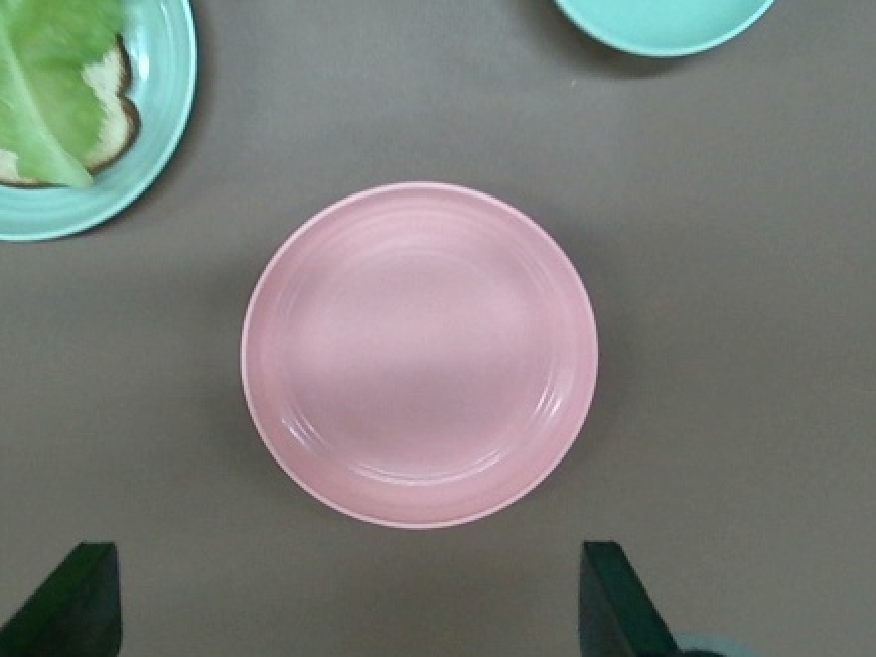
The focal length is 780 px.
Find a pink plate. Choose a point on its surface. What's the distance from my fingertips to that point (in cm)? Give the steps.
Where the fingertips would meet: at (352, 560), depth ≈ 16.4 cm
Pink plate: at (419, 327), depth ≈ 45.6 cm
Ahead = object depth - fingertip depth = 45.6 - 16.4 = 29.2 cm
Right of the fingertips ≈ 2.1 cm
Down from the fingertips ≈ -2.6 cm
Straight-line distance = sqrt(ahead^2 + right^2 + down^2) = sqrt(29.2^2 + 2.1^2 + (-2.6)^2) = 29.4 cm
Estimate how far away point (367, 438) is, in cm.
46.3
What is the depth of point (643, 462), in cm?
47.2
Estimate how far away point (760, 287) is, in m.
0.456
